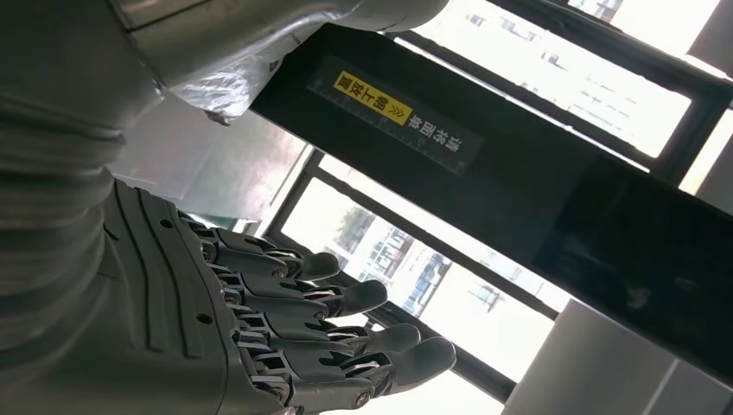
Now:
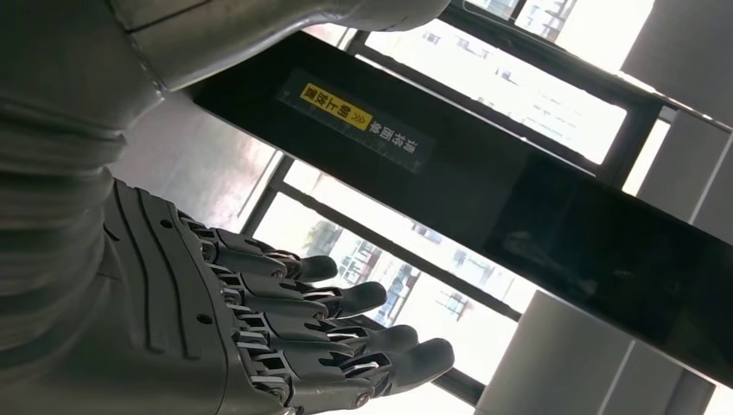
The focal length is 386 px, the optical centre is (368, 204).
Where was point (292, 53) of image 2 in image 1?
[326, 37]
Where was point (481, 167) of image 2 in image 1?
[534, 169]
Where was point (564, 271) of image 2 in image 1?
[626, 293]
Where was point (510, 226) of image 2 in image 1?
[564, 238]
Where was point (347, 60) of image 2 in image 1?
[385, 45]
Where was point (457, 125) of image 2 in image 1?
[508, 121]
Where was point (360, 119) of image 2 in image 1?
[399, 112]
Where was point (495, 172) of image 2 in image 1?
[550, 176]
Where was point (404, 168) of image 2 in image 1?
[445, 168]
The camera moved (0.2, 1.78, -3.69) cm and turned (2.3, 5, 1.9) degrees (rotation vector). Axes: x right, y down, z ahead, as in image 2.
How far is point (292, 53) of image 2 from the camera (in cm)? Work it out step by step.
In image 1: (326, 37)
Lens distortion: small
With the camera's turn undone = (326, 37) rotated by (-2.3, -5, -1.9) degrees = (287, 55)
Disparity in x = 287 − 292 = -5 px, too small to triangulate
Depth ≈ 45.7 cm
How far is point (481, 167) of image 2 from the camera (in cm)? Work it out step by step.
In image 1: (534, 169)
Lens distortion: small
With the camera's turn undone = (534, 169) rotated by (-2.3, -5, -1.9) degrees = (494, 181)
Disparity in y = 181 − 167 = 14 px
Pixels from centre = 181 − 204 = -23 px
Depth = (focal length × move down − pixels from centre × move ahead) / disparity = (386 × 1.78 − (-23) × (-3.69)) / 14 = (687.08 − 84.87) / 14 = 602.21 / 14 = 43.0 cm
